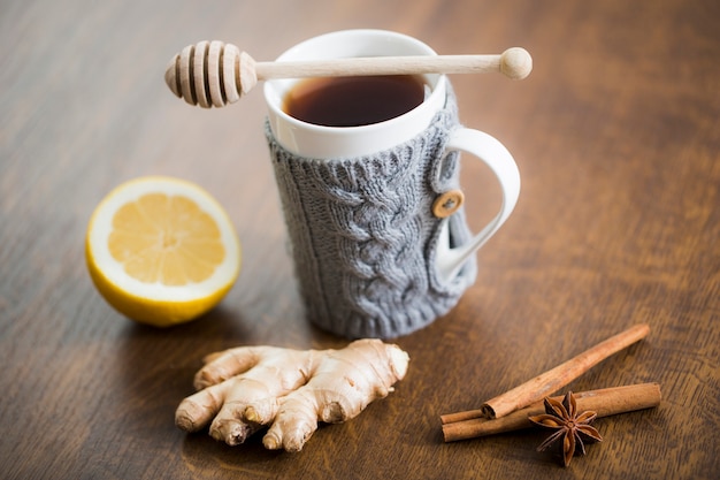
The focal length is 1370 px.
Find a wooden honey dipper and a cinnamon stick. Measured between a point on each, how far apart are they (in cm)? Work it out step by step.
Wooden honey dipper: pixel (240, 71), depth ≈ 56.7 cm
Cinnamon stick: pixel (583, 400), depth ≈ 58.5 cm
Gap in the image plane ≈ 20.0 cm
Depth gap = 58.5 - 56.7 = 1.8 cm
Total distance = sqrt(gap in the image plane^2 + depth gap^2) = sqrt(20.0^2 + 1.8^2) = 20.1 cm
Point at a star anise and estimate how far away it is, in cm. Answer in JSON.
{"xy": [567, 426], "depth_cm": 56.7}
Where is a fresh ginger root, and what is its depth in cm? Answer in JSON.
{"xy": [288, 390], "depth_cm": 60.1}
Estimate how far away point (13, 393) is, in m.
0.627
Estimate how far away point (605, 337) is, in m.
0.617
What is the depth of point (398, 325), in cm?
63.6
